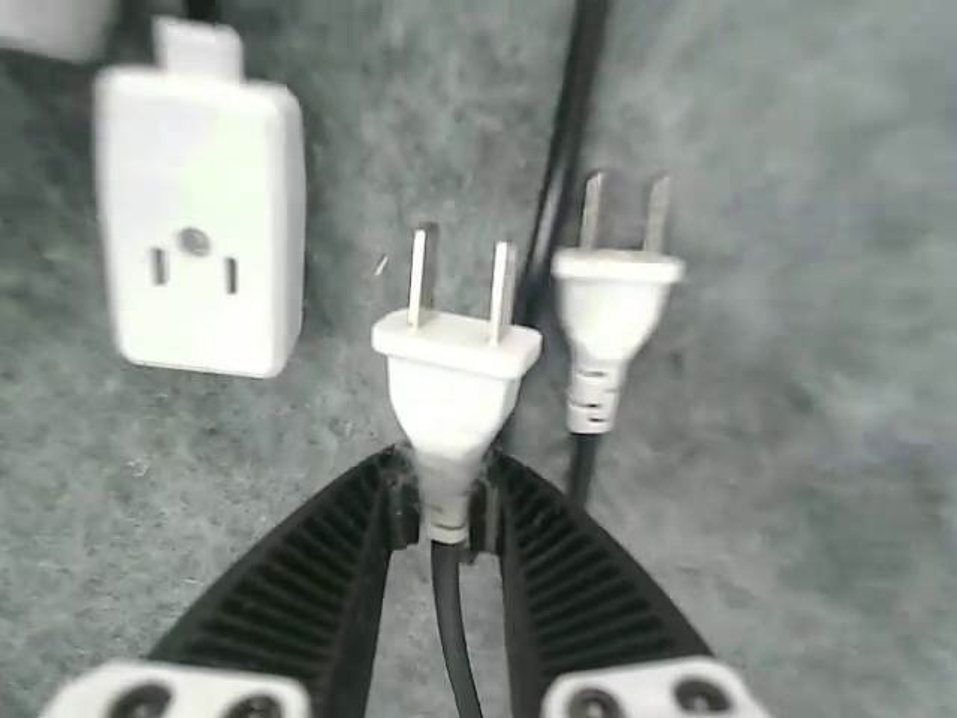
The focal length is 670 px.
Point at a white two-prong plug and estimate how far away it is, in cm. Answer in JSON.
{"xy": [613, 290], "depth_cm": 12.8}
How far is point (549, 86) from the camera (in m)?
0.123
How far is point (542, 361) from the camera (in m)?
0.144
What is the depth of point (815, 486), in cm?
15.9
